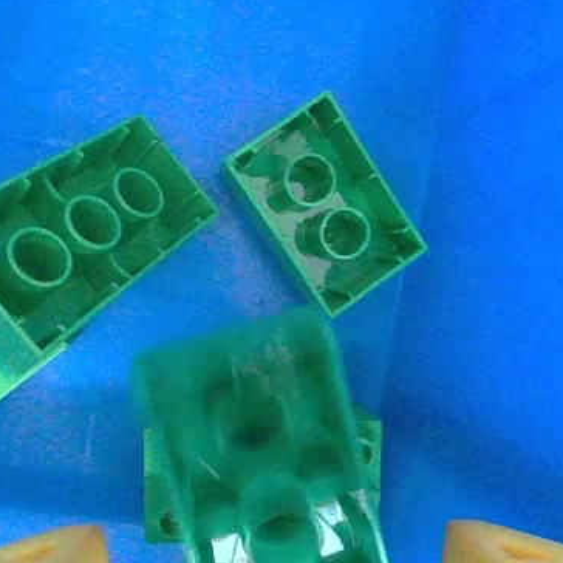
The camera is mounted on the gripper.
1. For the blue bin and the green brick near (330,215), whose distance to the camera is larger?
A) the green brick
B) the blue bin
A
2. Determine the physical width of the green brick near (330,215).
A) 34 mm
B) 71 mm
A
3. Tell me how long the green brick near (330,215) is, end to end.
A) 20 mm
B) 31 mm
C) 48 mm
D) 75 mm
C
